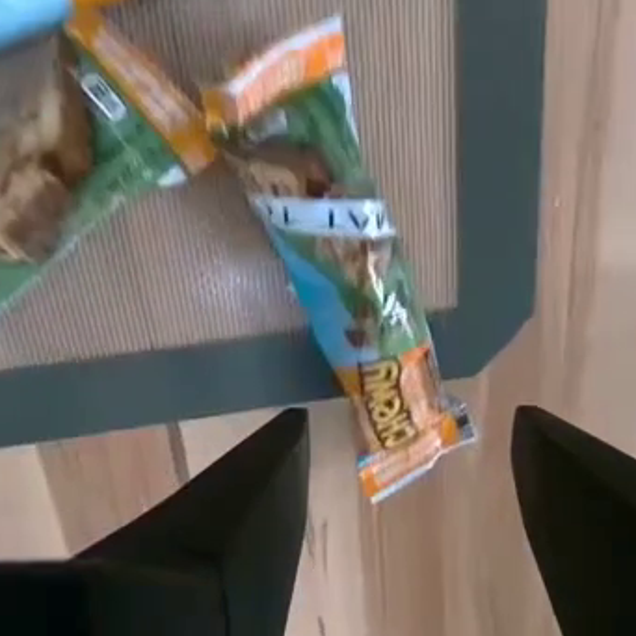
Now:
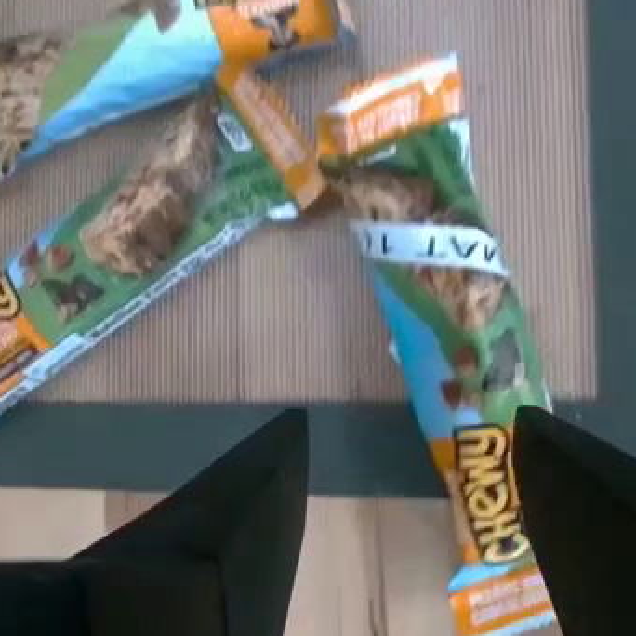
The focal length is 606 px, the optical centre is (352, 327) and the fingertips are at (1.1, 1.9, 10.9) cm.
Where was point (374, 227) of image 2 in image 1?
[275, 201]
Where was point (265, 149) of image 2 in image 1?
[142, 114]
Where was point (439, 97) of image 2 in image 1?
[324, 56]
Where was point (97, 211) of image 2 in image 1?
out of view
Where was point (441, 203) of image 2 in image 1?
[336, 176]
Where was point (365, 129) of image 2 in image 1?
[254, 100]
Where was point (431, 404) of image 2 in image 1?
[336, 345]
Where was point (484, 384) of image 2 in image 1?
[381, 329]
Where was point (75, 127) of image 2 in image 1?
out of view
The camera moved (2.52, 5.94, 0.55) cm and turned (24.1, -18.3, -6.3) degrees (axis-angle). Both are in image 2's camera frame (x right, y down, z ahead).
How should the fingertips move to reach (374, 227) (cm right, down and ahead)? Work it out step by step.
Match in image 1: (275, 201)
Lens distortion: small
Corrected for the turn = (275, 201) rotated by (-24.1, 18.3, 6.3) degrees = (473, 465)
Disparity in y = 465 − 227 = 238 px
Pixels from centre = 465 − 327 = 138 px
Depth = (focal length × move down − pixels from centre × move ahead) ÷ disparity = (606 × 5.94 − 138 × 0.55) ÷ 238 = (3599.64 − 75.9) ÷ 238 = 3523.74 ÷ 238 = 14.8 cm
Right of the camera = (x − centre x) × depth ÷ focal length = (374 − 352) × 14.8 ÷ 606 = 0.5 cm
Down from the camera = (y − centre y) × depth ÷ focal length = (227 − 327) × 14.8 ÷ 606 = -2.4 cm
Offset = (right, down, depth) − fingertips = (0.5, -2.4, 14.8) − (1.1, 1.9, 10.9) = (-0.6, -4.3, 3.9) cm
Between the fingers? no
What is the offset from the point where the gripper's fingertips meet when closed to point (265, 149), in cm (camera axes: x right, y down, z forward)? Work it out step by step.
Match in image 1: (142, 114)
Lens distortion: small
Corrected for the turn = (142, 114) rotated by (-24.1, 18.3, 6.3) degrees = (360, 373)
Disparity in y = 373 − 149 = 224 px
Pixels from centre = 373 − 327 = 46 px
Depth = (focal length × move down − pixels from centre × move ahead) ÷ disparity = (606 × 5.94 − 46 × 0.55) ÷ 224 = (3599.64 − 25.3) ÷ 224 = 3574.34 ÷ 224 = 16.0 cm
Right of the camera = (x − centre x) × depth ÷ focal length = (265 − 352) × 16.0 ÷ 606 = -2.3 cm
Down from the camera = (y − centre y) × depth ÷ focal length = (149 − 327) × 16.0 ÷ 606 = -4.7 cm
Offset = (right, down, depth) − fingertips = (-2.3, -4.7, 16.0) − (1.1, 1.9, 10.9) = (-3.4, -6.6, 5.1) cm
Between the fingers? no
